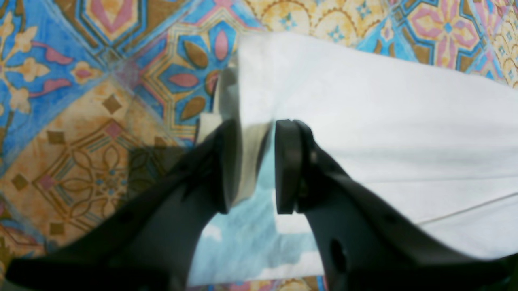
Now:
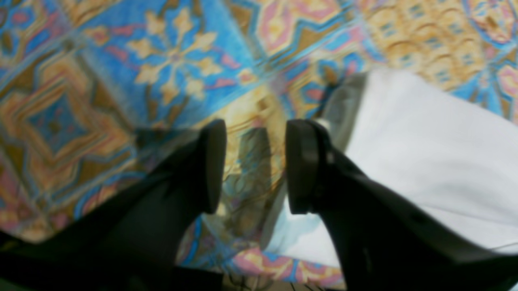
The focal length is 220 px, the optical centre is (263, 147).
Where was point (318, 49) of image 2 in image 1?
[176, 23]
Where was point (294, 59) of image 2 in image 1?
[147, 40]
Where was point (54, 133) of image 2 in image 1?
out of view
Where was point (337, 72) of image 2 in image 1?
[205, 47]
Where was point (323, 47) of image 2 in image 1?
[183, 19]
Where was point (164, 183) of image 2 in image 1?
on the gripper
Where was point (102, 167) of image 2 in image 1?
out of view
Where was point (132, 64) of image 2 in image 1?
out of view
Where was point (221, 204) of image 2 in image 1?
hidden
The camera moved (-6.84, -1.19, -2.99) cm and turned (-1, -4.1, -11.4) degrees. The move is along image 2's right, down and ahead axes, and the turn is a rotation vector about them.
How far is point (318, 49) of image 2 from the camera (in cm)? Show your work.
Match in image 1: (176, 23)
Lens distortion: small
Corrected for the turn = (176, 23) rotated by (1, 4.1, 11.4) degrees = (219, 8)
Disparity in x = 219 − 318 = -99 px
Pixels from centre = 219 − 263 = -44 px
Depth = (focal length × move right − pixels from centre × move ahead) ÷ disparity = (220 × (-6.84) − (-44) × (-2.99)) ÷ (-99) = (-1504.8 − 131.56) ÷ (-99) = -1636.36 ÷ (-99) = 16.5 cm
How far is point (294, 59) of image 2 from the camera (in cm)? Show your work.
Match in image 1: (147, 40)
Lens distortion: small
Corrected for the turn = (147, 40) rotated by (1, 4.1, 11.4) degrees = (188, 20)
Disparity in x = 188 − 294 = -106 px
Pixels from centre = 188 − 263 = -75 px
Depth = (focal length × move right − pixels from centre × move ahead) ÷ disparity = (220 × (-6.84) − (-75) × (-2.99)) ÷ (-106) = (-1504.8 − 224.25) ÷ (-106) = -1729.05 ÷ (-106) = 16.3 cm
